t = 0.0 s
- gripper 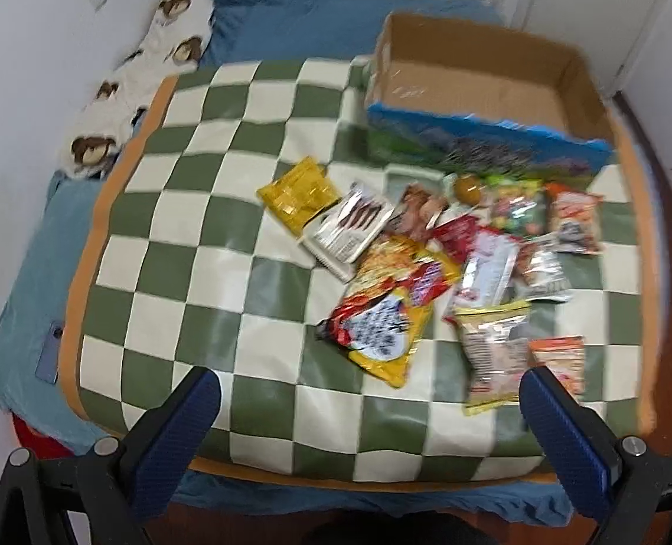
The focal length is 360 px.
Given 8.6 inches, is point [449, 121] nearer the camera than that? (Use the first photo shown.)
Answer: No.
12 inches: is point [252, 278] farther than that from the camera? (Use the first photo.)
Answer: Yes.
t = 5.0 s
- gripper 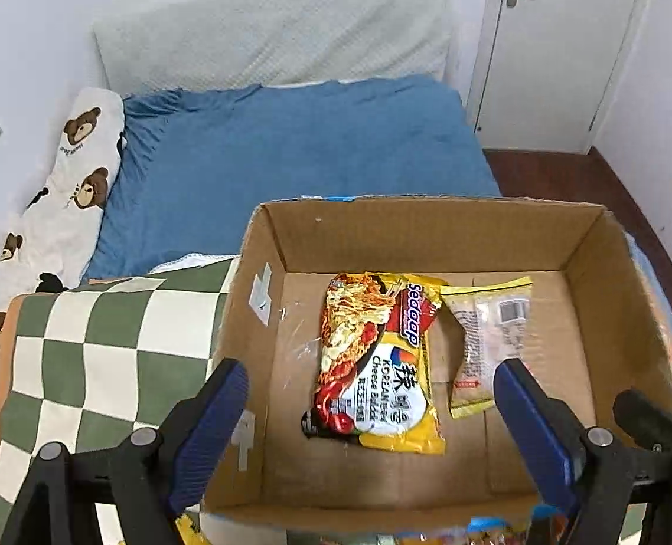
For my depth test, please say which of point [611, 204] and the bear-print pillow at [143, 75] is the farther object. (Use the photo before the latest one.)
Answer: bear-print pillow at [143, 75]
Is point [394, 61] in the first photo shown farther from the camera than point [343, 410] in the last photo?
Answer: Yes.
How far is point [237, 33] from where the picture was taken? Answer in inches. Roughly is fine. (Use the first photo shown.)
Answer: 47
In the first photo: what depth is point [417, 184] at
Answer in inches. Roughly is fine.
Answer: 18
